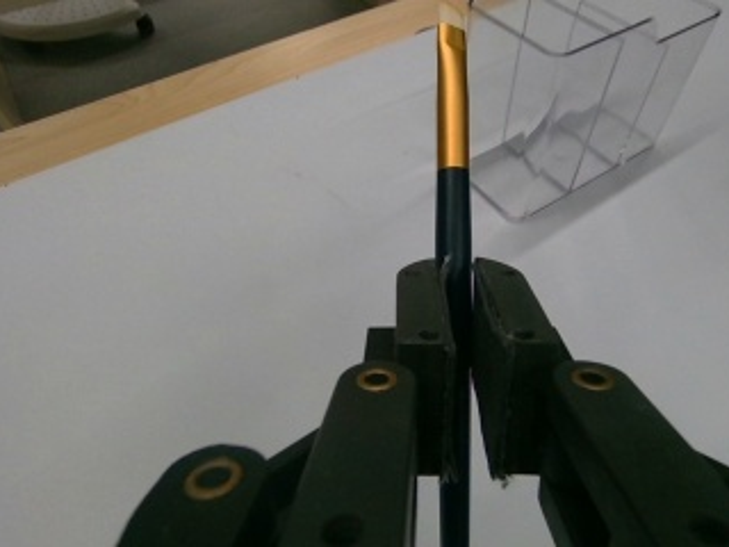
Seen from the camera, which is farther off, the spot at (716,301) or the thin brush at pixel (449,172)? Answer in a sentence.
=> I'd go with the spot at (716,301).
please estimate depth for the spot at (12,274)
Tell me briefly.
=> Roughly 0.279 metres from the viewpoint.
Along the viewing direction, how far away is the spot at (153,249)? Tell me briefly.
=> Somewhere near 0.283 metres.
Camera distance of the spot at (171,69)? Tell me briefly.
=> Approximately 1.509 metres.
